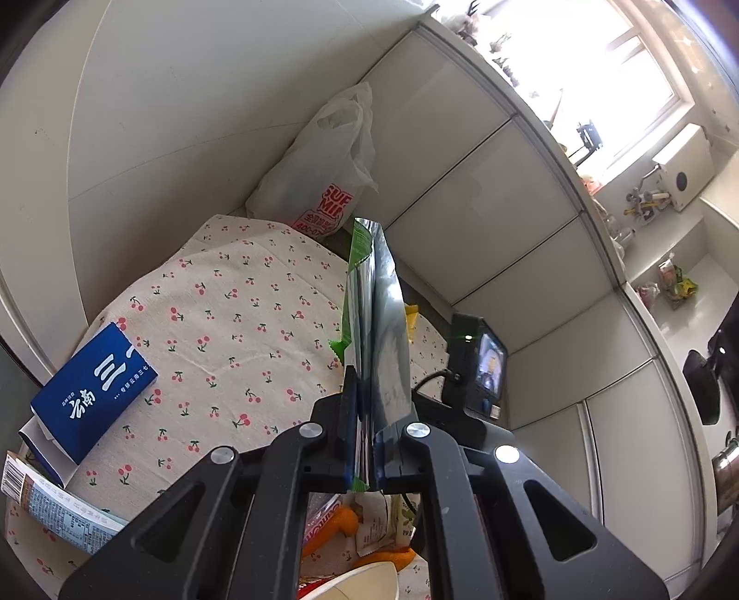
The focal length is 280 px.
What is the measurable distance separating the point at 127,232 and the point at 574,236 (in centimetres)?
121.1

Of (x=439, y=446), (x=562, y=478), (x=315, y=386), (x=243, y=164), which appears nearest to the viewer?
(x=439, y=446)

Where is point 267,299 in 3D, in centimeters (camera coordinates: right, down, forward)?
(-11.9, -0.8, 33.6)

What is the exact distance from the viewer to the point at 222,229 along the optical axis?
396 millimetres

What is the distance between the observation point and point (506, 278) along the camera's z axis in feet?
3.153

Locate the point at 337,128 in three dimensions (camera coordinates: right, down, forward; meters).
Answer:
(-0.065, -0.434, 0.599)

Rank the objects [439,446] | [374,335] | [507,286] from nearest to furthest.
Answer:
[439,446] < [374,335] < [507,286]

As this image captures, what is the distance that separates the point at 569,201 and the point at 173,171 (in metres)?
1.060

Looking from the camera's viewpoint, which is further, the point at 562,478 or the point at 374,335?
the point at 562,478

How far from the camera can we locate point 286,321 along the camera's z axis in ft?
1.105

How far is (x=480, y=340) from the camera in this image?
221 mm

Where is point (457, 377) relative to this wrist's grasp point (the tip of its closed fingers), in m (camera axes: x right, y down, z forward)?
(0.073, 0.021, 0.077)

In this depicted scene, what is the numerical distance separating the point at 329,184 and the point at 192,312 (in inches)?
21.73

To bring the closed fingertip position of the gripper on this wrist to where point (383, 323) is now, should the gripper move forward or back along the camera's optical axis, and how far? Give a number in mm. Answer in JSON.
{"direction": "back", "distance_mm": 27}

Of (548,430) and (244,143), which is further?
(548,430)

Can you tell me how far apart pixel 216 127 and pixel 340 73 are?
14.87 inches

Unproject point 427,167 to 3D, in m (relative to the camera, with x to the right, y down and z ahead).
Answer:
(0.196, -0.428, 0.791)

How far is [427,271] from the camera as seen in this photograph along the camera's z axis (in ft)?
3.391

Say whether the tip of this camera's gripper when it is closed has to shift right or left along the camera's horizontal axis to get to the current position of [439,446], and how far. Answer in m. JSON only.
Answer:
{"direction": "right", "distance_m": 0.020}

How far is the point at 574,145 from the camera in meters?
0.878

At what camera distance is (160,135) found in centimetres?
24.3

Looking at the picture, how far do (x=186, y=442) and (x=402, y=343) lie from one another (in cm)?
21.7

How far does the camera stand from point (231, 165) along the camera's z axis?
496 mm

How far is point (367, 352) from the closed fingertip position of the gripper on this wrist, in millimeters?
34

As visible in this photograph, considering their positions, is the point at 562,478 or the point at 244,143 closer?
the point at 244,143

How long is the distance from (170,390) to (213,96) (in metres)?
0.375

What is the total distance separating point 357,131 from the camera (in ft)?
1.984
